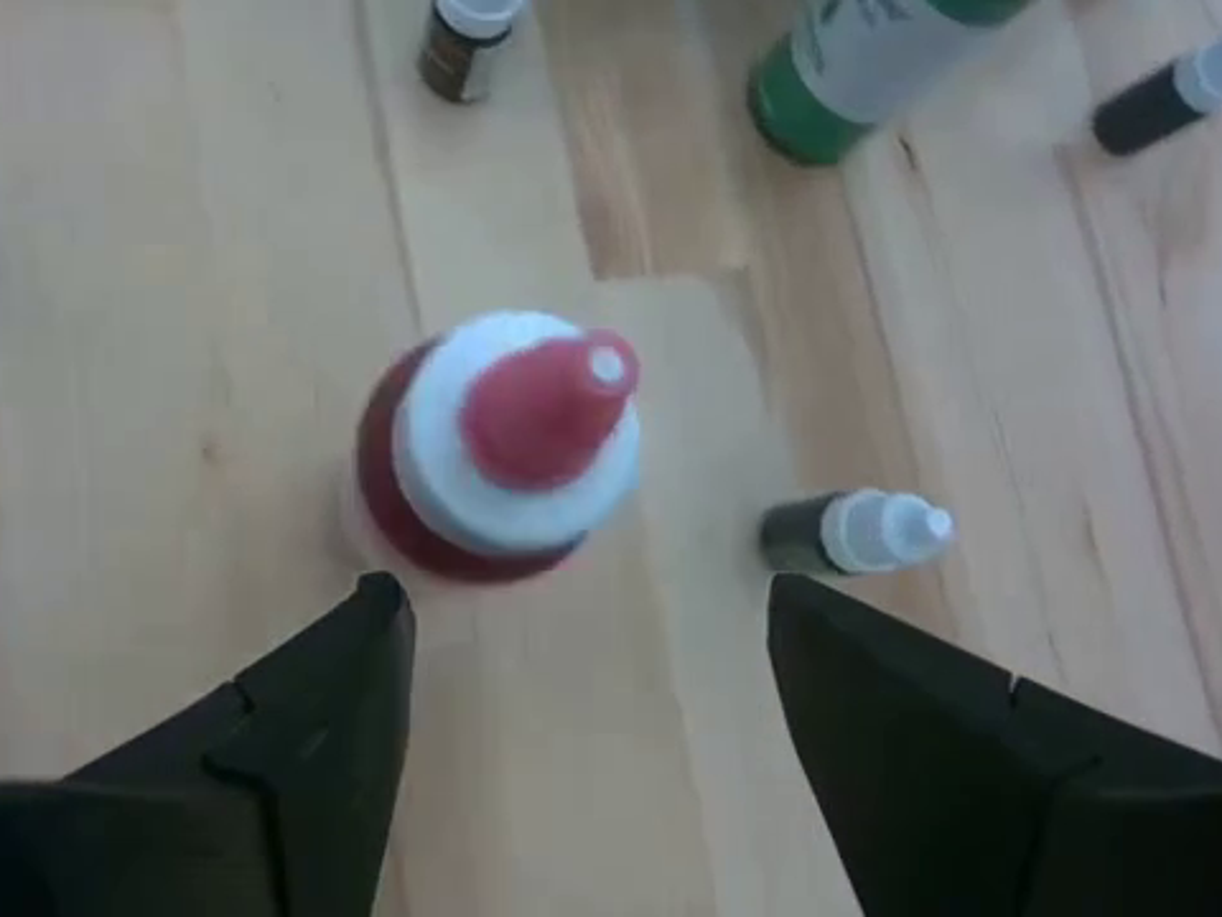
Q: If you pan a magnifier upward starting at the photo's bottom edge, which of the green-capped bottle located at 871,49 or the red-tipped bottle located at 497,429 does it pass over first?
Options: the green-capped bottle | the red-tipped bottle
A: the red-tipped bottle
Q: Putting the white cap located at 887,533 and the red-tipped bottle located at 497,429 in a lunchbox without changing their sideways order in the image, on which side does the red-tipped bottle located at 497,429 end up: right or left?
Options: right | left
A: left
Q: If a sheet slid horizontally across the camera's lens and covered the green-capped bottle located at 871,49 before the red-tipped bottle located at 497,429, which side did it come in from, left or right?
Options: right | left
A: right
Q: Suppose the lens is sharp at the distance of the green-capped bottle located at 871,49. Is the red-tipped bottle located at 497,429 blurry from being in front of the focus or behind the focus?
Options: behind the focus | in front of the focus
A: in front of the focus
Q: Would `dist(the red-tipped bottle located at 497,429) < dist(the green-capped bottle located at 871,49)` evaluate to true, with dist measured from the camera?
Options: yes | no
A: yes
